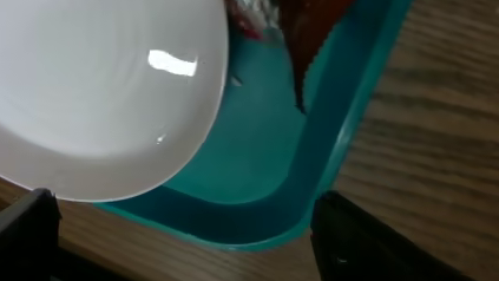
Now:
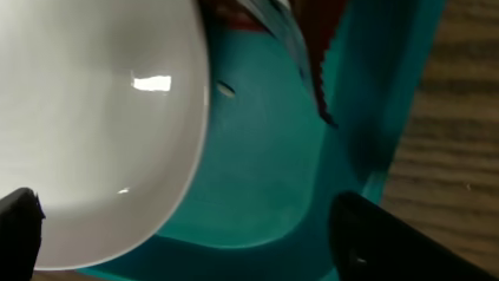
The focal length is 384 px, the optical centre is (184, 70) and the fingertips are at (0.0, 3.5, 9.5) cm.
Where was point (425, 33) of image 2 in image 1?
[381, 57]
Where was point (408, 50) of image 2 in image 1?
[368, 70]
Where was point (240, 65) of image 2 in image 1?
[249, 65]
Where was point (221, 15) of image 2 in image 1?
[241, 27]
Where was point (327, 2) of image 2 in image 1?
[314, 32]
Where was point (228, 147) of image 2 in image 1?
[233, 124]
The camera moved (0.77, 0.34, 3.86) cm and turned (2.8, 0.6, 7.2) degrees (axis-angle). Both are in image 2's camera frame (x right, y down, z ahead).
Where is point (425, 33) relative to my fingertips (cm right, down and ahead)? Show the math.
In image 1: (381, 57)
Lens distortion: small
Without the rotation = (381, 57) rotated by (-2.8, -0.6, -7.2) degrees = (374, 52)
Disparity in x = 374 - 425 = -51 px
Pixels from centre = 374 - 184 = 190 px
Depth = (focal length * move right - pixels from centre * move ahead) / disparity = (384 * 0.77 - 190 * 3.86) / (-51) = (295.68 - 733.4) / (-51) = -437.72 / (-51) = 8.6 cm
Right of the camera = (x - centre x) * depth / focal length = (425 - 184) * 8.6 / 384 = 5.4 cm
Down from the camera = (y - centre y) * depth / focal length = (33 - 70) * 8.6 / 384 = -0.8 cm
From the fingertips = (right, down, depth) - fingertips = (5.4, -0.8, 8.6) - (0.0, 3.5, 9.5) = (5.4, -4.3, -0.9) cm
Between the fingers? no
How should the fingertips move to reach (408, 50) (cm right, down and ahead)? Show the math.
In image 1: (368, 70)
Lens distortion: small
Without the rotation = (368, 70) rotated by (-2.8, -0.6, -7.2) degrees = (363, 66)
Disparity in x = 363 - 408 = -45 px
Pixels from centre = 363 - 184 = 179 px
Depth = (focal length * move right - pixels from centre * move ahead) / disparity = (384 * 0.77 - 179 * 3.86) / (-45) = (295.68 - 690.94) / (-45) = -395.26 / (-45) = 8.8 cm
Right of the camera = (x - centre x) * depth / focal length = (408 - 184) * 8.8 / 384 = 5.1 cm
Down from the camera = (y - centre y) * depth / focal length = (50 - 70) * 8.8 / 384 = -0.5 cm
From the fingertips = (right, down, depth) - fingertips = (5.1, -0.5, 8.8) - (0.0, 3.5, 9.5) = (5.1, -4.0, -0.7) cm
Between the fingers? no
